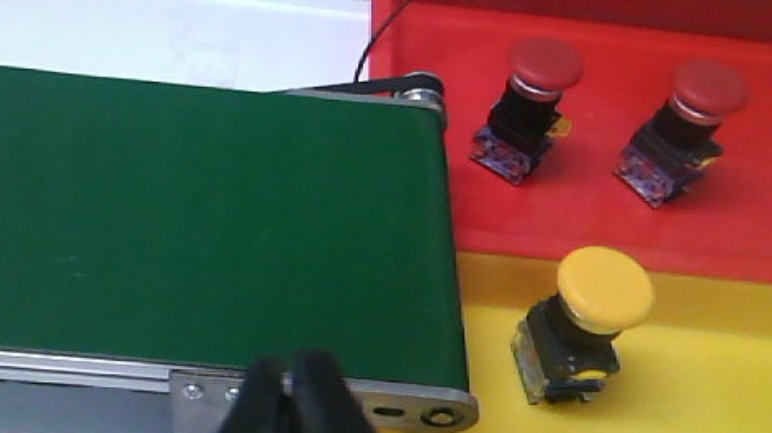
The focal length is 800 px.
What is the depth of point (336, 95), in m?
0.39
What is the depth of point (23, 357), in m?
0.29
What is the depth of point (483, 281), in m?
0.39
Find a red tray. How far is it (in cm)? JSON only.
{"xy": [741, 226], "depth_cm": 44.4}
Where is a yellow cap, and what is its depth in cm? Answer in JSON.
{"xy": [604, 286], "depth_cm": 31.7}
